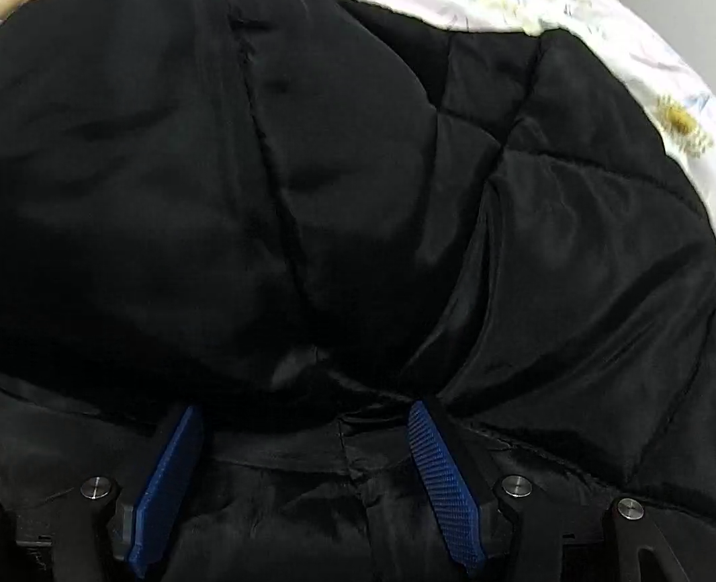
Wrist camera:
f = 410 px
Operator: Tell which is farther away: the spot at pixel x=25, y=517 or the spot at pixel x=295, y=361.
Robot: The spot at pixel x=295, y=361.
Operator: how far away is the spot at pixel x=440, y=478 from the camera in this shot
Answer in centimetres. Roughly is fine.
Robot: 9 cm.
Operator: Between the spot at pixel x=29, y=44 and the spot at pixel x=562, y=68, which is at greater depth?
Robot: The spot at pixel x=562, y=68.
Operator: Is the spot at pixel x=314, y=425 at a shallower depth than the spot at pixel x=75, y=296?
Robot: No.
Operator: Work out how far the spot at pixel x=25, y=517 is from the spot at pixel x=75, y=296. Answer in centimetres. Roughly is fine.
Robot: 5 cm.
